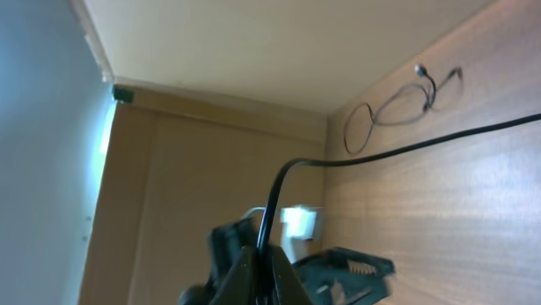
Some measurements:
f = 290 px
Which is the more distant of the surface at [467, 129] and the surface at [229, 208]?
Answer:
The surface at [229, 208].
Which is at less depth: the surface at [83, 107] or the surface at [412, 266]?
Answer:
The surface at [412, 266].
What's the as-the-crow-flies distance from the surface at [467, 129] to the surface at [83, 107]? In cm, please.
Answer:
245 cm.
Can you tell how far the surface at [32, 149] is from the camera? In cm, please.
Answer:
201 cm.
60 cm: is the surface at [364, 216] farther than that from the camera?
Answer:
Yes.
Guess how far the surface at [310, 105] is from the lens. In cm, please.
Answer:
101 cm.
